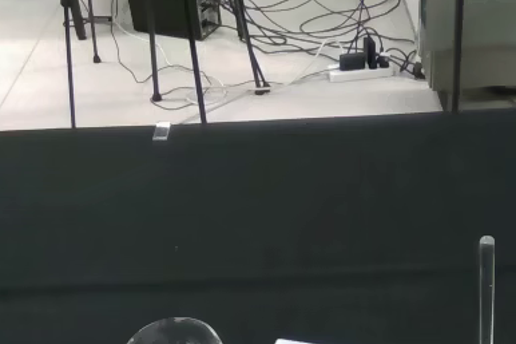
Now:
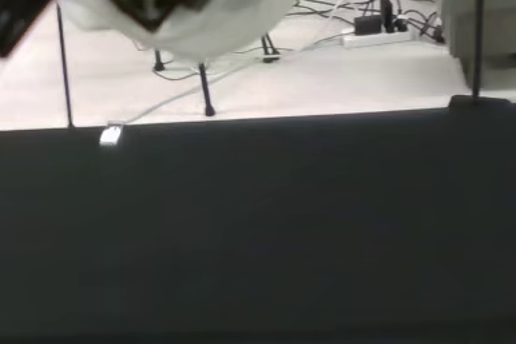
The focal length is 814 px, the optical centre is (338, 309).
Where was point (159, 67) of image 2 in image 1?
[157, 98]
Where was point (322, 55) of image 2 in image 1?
[310, 88]
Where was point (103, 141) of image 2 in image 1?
[155, 137]
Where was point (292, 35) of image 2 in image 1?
[280, 70]
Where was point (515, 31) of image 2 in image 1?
[489, 66]
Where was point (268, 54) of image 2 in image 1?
[259, 86]
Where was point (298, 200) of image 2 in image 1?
[328, 181]
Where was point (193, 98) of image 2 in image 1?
hidden
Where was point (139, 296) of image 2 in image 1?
[203, 253]
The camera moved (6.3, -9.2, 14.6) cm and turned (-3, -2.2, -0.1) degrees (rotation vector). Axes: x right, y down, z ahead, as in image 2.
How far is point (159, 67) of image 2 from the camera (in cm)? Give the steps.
Same point in image 1: (157, 98)
Lens distortion: small
Corrected for the turn = (157, 98) rotated by (3, 2.2, 0.1) degrees = (187, 53)
Parallax in x = 187 - 159 = 28 px
Pixels from centre = 187 - 338 = -151 px
Depth = (focal length * move right - pixels from centre * move ahead) / parallax = (814 * 6.3 - (-151) * 14.6) / 28 = (5128.2 - (-2204.6)) / 28 = 7332.8 / 28 = 261.9 cm
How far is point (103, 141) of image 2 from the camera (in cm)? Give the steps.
Same point in image 1: (155, 137)
Lens distortion: small
Corrected for the turn = (155, 137) rotated by (3, 2.2, 0.1) degrees = (186, 93)
Parallax in x = 186 - 103 = 83 px
Pixels from centre = 186 - 338 = -152 px
Depth = (focal length * move right - pixels from centre * move ahead) / parallax = (814 * 6.3 - (-152) * 14.6) / 83 = (5128.2 - (-2219.2)) / 83 = 7347.4 / 83 = 88.5 cm
